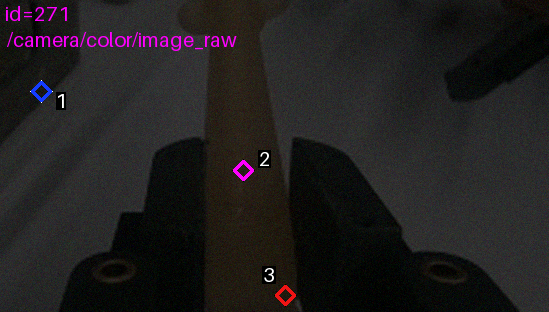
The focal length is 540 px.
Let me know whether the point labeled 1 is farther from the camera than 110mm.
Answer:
yes
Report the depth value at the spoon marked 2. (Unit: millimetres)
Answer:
91mm
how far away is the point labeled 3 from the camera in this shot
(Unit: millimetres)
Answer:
84mm
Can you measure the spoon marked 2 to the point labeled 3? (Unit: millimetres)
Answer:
21mm
